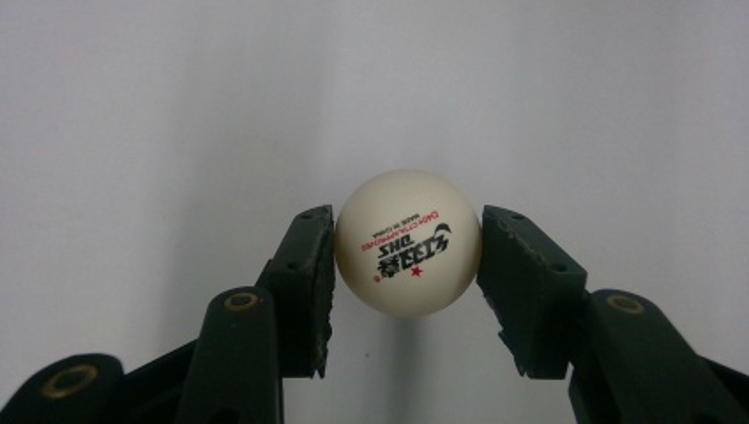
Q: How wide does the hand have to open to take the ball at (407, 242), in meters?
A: 0.033m.
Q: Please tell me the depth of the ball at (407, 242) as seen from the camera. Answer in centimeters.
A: 7.7cm.
